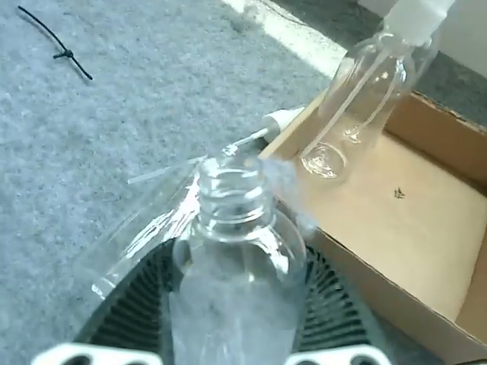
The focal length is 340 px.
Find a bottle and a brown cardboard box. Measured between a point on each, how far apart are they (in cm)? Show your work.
Bottle: at (259, 255), depth: about 10.5 cm
Brown cardboard box: at (412, 251), depth: about 22.4 cm
Difference across the image: about 10.4 cm
Depth difference = 22.4 - 10.5 = 11.9 cm
Distance = sqrt(difference across the image^2 + depth difference^2) = sqrt(10.4^2 + 11.9^2) = 15.8 cm
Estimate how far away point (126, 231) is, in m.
0.197
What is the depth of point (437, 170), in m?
0.271
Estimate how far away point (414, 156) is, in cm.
27.6
